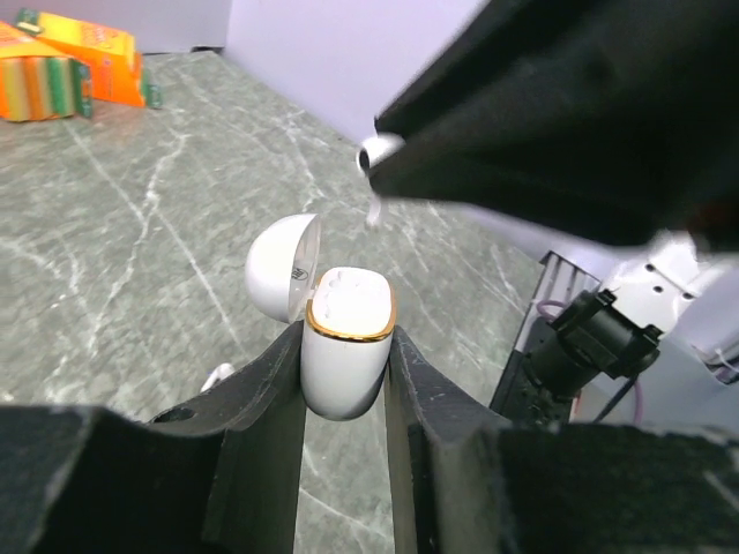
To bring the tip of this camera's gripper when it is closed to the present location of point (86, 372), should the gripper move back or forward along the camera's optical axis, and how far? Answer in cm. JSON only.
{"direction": "forward", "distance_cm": 19.6}

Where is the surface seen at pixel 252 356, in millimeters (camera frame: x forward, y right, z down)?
(409, -105, 69)

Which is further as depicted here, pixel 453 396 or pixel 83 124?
pixel 83 124

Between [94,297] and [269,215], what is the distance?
22.3cm

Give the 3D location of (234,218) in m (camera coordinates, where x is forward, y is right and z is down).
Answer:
(0.528, -0.155, -0.072)

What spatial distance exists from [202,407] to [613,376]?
0.450 m

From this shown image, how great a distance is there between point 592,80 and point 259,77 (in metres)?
0.884

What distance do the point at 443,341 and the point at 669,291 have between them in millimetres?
223

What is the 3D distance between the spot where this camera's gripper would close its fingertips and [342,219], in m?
0.465

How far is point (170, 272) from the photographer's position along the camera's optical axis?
44.0cm

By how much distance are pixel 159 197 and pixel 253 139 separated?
0.206m

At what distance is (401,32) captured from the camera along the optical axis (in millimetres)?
693

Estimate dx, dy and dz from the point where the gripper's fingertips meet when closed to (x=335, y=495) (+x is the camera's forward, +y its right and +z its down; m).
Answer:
(0.200, -0.019, 0.150)

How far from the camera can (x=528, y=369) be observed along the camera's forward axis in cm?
51.0

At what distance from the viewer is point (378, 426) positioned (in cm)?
40.5

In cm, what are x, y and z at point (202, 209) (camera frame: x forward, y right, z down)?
(51.9, -19.0, -8.1)

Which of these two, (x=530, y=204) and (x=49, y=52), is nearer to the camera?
(x=530, y=204)

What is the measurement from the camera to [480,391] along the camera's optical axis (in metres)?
0.480

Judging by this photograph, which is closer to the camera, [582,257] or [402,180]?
[402,180]

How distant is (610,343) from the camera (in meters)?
0.414

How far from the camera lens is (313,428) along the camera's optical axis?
0.381 metres

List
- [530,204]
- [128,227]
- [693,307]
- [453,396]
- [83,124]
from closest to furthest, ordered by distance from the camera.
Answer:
[453,396] < [530,204] < [128,227] < [83,124] < [693,307]

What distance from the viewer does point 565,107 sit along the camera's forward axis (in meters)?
0.089

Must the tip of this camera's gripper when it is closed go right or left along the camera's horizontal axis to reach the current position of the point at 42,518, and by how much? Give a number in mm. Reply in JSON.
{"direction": "left", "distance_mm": 17}

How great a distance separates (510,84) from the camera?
9.5cm

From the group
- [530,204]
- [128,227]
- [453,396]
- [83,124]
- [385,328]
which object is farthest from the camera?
[83,124]

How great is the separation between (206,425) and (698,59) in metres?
0.096
